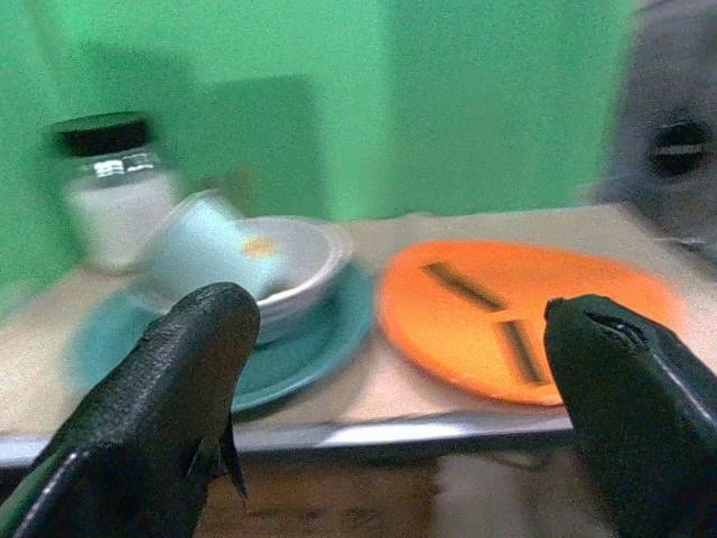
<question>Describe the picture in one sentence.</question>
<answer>Two dark gripper fingers reach toward a table holding a cup and bowl on a teal plate, an orange plate with two dark strips, and a white jar with a black lid, against a green wall.</answer>
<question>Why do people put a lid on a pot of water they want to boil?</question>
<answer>The lid traps heat, so the water boils sooner.</answer>
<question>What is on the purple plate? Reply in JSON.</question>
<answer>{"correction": "There is no purple plate; the flat one on the right is orange.", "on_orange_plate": "two dark strips"}</answer>
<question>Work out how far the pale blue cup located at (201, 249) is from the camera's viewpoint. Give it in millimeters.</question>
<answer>Approximately 308 mm</answer>
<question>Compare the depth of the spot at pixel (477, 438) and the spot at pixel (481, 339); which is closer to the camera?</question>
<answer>The spot at pixel (477, 438)</answer>
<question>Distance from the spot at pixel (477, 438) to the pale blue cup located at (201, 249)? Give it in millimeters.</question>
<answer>Approximately 216 mm</answer>
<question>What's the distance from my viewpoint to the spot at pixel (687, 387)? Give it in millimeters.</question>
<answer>Approximately 63 mm</answer>
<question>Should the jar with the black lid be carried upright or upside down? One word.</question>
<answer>Upright</answer>
